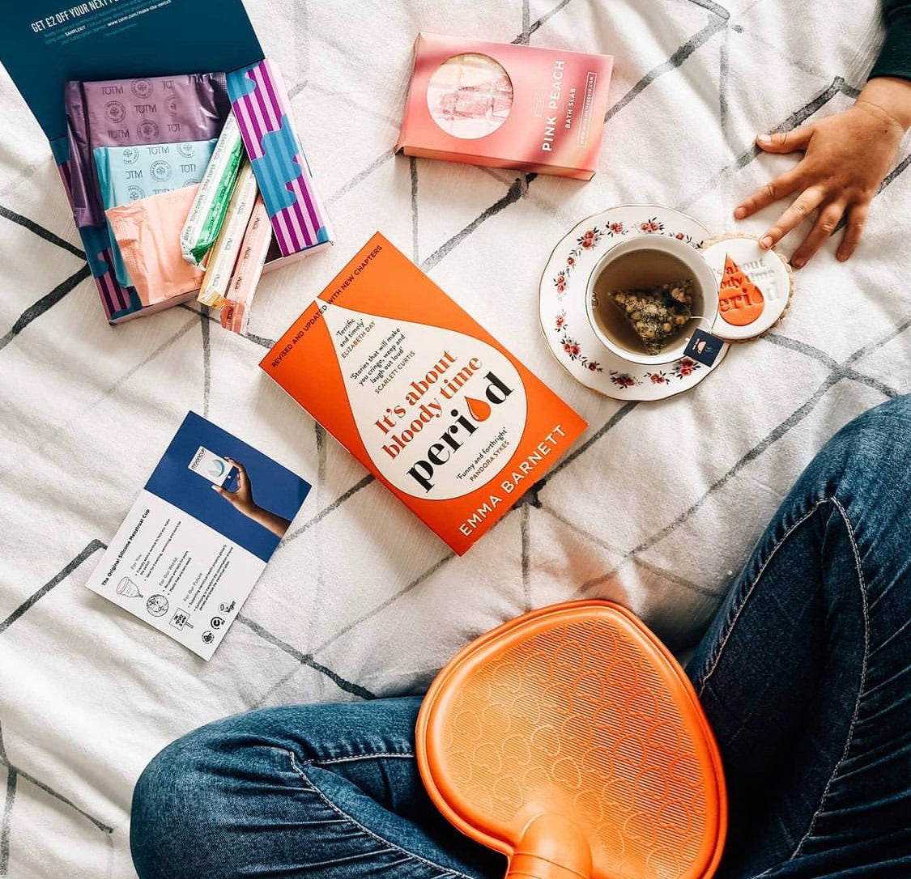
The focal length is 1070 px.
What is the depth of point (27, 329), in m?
0.744
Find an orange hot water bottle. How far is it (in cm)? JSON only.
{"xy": [576, 749], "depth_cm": 71.7}
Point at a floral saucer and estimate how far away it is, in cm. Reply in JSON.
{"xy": [575, 316], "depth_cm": 71.2}
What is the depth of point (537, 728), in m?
0.720
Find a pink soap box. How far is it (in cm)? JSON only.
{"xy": [507, 106], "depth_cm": 70.9}
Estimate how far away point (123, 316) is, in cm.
72.8
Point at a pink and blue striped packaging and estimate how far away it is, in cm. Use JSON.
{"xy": [278, 160], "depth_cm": 71.1}
